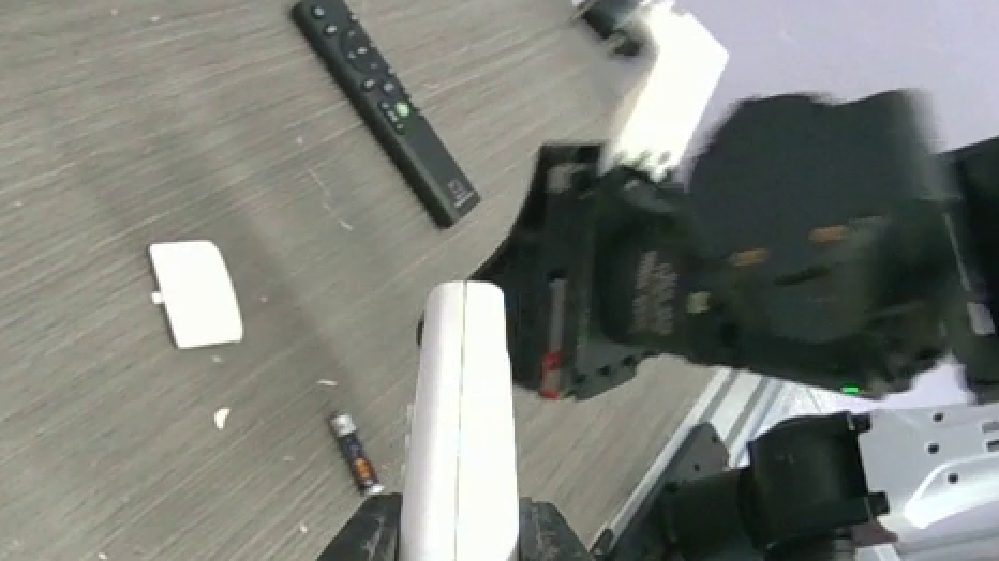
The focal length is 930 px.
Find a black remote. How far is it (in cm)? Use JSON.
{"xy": [339, 41], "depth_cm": 52.7}
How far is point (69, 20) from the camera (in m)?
0.420
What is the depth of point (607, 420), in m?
0.622
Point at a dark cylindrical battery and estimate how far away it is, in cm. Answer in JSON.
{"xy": [352, 450], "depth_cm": 45.4}
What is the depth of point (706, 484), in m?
0.601
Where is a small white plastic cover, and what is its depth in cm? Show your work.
Pixel: (194, 294)
Edges: (187, 243), (204, 346)
Size in pixels = √((204 − 187)² + (346 − 243)²) = 104 px
True size ≈ 5.0 cm
Depth = focal length × true size ÷ size in pixels = 930 × 5.0 ÷ 104 = 44.7 cm
